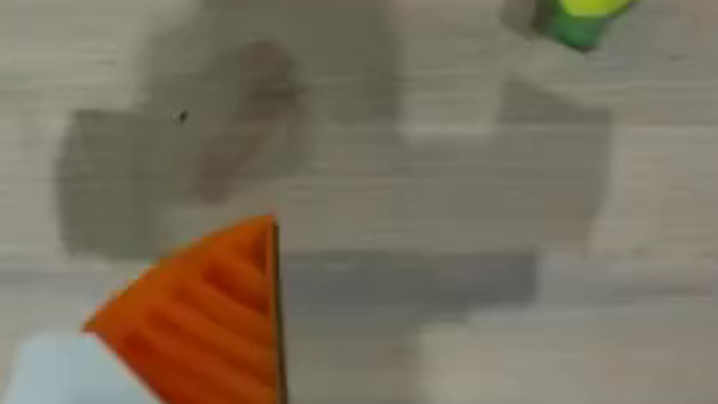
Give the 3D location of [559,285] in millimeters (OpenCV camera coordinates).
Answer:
(74, 31, 365)

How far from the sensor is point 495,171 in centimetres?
35.3

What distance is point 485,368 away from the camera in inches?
14.28

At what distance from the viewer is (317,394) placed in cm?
34.9

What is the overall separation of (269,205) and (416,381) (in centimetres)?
8.6

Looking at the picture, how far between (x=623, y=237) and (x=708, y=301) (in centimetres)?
4.5

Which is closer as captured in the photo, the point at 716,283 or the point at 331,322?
the point at 331,322

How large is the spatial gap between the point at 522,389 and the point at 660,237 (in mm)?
76

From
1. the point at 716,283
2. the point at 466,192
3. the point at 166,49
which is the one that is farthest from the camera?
the point at 716,283

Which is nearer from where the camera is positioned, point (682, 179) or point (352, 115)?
point (352, 115)

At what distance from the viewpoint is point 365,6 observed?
1.100 feet

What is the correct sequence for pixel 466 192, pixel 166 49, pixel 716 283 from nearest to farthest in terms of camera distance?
1. pixel 166 49
2. pixel 466 192
3. pixel 716 283

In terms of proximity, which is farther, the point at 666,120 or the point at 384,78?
the point at 666,120

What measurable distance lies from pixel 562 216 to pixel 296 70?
0.367 feet

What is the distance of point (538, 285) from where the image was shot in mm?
363

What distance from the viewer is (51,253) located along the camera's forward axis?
0.321m

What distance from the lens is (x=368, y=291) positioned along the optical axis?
0.348 meters

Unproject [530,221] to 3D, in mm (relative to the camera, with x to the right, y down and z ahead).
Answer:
(62, 8, 359)

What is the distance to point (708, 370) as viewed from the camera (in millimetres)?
385

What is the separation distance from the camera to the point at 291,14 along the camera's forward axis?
329 mm

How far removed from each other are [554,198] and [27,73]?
0.190 m

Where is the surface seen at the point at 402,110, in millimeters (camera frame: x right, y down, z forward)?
(15, -32, 343)

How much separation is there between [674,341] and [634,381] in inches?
0.85
